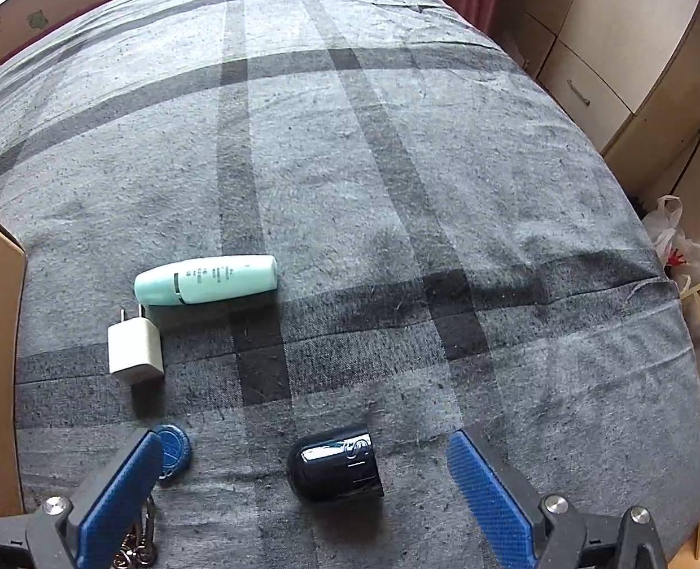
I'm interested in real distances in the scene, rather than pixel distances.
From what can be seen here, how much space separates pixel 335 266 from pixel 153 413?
0.453 ft

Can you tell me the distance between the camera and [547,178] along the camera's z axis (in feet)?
0.856

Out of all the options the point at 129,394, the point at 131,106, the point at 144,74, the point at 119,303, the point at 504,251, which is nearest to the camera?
the point at 129,394

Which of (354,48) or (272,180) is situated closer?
(272,180)

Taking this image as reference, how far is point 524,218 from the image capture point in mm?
240

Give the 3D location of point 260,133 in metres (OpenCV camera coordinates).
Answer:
(-0.069, -0.126, 0.262)

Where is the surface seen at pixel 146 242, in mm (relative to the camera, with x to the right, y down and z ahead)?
(-140, -33, 213)

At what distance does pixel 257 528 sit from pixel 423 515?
88 millimetres

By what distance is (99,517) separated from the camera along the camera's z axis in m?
0.053

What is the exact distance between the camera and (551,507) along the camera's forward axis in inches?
2.52

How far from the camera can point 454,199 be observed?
242 mm

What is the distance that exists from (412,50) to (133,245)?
36.9 centimetres

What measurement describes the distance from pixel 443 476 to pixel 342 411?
67 mm

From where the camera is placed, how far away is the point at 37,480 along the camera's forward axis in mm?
130

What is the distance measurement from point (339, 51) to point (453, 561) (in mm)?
464

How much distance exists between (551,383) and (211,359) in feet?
0.674

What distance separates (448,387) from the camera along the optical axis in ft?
0.599

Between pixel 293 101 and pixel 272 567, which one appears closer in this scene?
pixel 272 567

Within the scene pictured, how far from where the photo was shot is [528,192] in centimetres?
25.3

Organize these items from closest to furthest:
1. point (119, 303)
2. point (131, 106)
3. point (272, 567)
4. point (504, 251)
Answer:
point (272, 567) < point (119, 303) < point (504, 251) < point (131, 106)

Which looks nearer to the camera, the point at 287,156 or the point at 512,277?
the point at 512,277

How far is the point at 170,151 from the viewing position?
25.2 centimetres

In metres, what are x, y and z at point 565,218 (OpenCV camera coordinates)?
(0.176, -0.058, 0.242)
